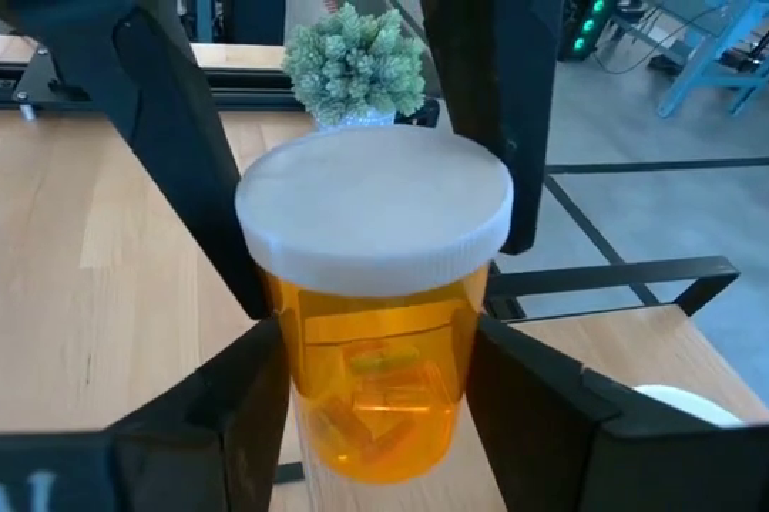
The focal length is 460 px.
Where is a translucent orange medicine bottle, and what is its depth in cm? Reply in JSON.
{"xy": [373, 205], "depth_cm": 8.1}
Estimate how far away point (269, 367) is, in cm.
7.6
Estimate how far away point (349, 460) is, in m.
0.103
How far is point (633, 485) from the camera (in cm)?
5.5
